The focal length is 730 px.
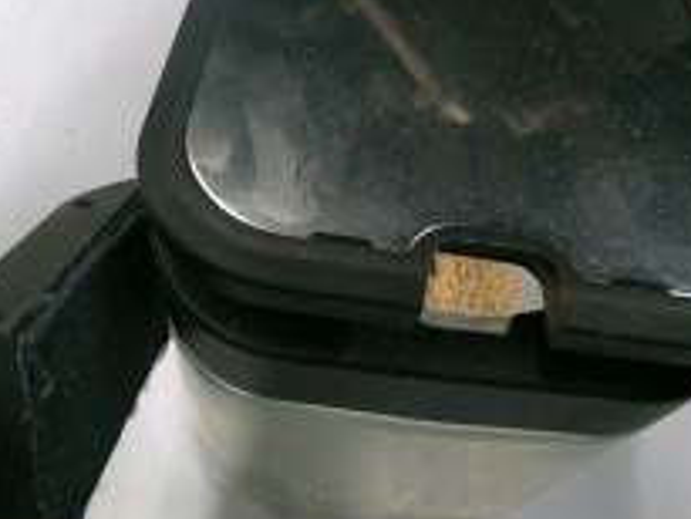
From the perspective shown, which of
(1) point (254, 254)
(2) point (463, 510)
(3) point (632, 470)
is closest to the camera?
(1) point (254, 254)

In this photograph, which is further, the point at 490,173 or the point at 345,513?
the point at 345,513

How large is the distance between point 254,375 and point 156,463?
3.28 inches

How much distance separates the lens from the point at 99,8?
0.686 feet

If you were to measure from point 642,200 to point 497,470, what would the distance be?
0.06 m

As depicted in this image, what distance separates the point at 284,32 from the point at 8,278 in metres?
0.04

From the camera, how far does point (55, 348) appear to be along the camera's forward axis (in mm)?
72

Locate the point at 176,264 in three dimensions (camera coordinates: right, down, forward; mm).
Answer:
(-17, 0, 74)

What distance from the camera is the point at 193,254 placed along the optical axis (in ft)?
0.23

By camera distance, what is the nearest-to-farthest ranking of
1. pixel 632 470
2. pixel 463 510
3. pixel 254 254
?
pixel 254 254 → pixel 463 510 → pixel 632 470

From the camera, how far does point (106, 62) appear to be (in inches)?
7.87

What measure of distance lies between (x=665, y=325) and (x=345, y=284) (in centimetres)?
3.1

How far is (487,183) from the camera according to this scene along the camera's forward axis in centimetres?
7.4

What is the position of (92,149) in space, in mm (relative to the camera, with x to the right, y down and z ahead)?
(-64, -28, 186)

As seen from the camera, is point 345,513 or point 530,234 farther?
point 345,513

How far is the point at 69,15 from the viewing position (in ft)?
0.68

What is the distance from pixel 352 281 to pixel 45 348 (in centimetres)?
2.9

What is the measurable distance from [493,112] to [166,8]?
16.1 centimetres

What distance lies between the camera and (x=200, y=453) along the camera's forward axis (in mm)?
154

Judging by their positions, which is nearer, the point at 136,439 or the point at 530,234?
the point at 530,234

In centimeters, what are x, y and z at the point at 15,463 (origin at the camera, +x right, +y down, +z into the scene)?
(-3.1, 1.9, 7.1)

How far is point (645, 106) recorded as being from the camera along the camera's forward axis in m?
0.08

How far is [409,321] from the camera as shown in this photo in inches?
2.70
